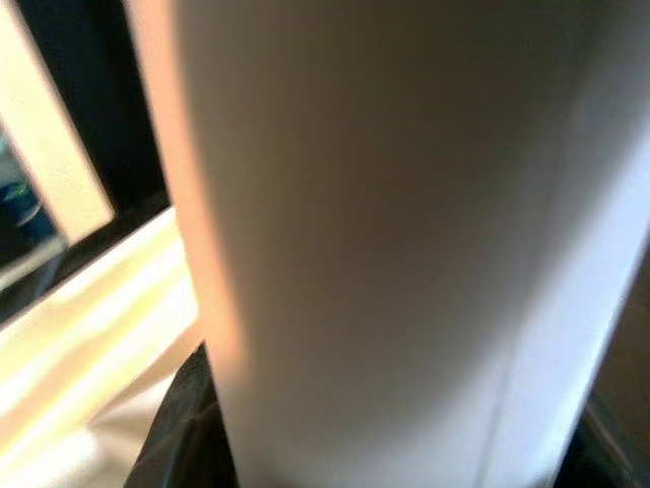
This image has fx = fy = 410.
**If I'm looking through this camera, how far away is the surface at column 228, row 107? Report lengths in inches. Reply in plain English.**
The distance between the lens and the surface at column 228, row 107 is 1.8 inches.

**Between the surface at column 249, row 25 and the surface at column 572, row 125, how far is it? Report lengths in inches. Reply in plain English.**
The straight-line distance between the surface at column 572, row 125 and the surface at column 249, row 25 is 1.4 inches.

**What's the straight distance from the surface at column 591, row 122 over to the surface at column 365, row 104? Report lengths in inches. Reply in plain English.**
The segment joining the surface at column 591, row 122 and the surface at column 365, row 104 has a length of 0.9 inches.

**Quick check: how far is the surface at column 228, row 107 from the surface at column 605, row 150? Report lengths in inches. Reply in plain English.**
Taking depth into account, the surface at column 228, row 107 and the surface at column 605, row 150 are 1.6 inches apart.

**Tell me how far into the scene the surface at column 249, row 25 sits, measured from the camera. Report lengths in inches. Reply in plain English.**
By my estimate, the surface at column 249, row 25 is 1.6 inches from the camera.

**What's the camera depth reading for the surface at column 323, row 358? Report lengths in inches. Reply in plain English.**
The camera sees the surface at column 323, row 358 at a depth of 2.1 inches.

